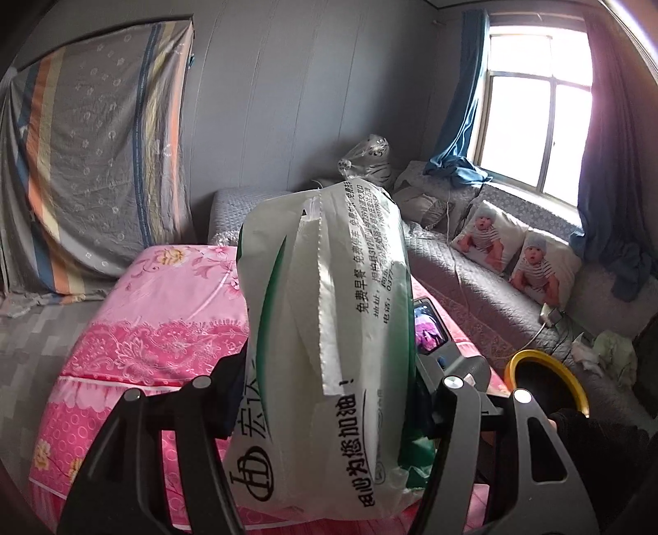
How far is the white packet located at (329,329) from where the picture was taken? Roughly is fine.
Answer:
3 inches.
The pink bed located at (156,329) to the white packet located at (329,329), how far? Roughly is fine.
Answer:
15 inches.
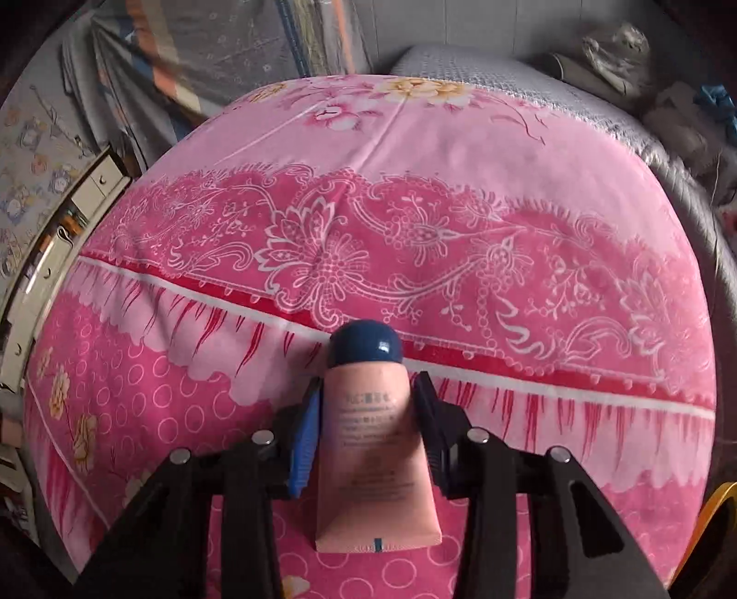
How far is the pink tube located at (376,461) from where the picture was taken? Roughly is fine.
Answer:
4 inches.
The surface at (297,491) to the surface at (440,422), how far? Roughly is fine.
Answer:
2 inches.
